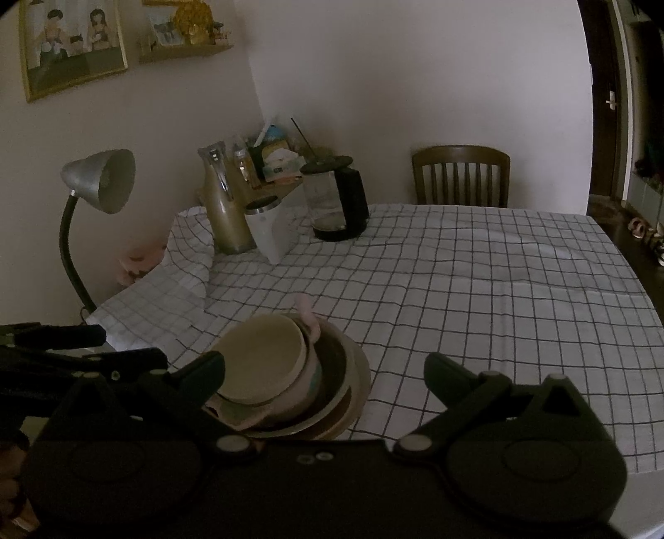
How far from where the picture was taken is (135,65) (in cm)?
73.1

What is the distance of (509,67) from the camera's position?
885 millimetres

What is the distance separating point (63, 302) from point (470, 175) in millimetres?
1655

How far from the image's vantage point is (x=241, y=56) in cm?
120.9

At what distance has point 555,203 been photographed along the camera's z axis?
114.9 cm

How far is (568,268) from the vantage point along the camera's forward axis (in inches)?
18.72

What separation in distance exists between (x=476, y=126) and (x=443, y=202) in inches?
16.04

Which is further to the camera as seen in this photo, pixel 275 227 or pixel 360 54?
pixel 360 54

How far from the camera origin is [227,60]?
1135mm

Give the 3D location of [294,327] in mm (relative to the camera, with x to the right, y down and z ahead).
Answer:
(-33, 47, 324)

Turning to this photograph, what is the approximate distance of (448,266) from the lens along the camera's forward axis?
0.57 m

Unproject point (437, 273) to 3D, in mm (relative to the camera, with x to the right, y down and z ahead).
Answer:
(211, -19, 560)

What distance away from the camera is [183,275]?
71.1 centimetres

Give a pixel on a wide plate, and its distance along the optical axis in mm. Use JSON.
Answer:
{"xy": [353, 398], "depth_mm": 324}

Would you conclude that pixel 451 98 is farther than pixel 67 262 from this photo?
Yes

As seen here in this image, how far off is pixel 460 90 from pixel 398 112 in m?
0.31

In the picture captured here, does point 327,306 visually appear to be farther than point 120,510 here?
Yes

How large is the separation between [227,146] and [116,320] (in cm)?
97.6
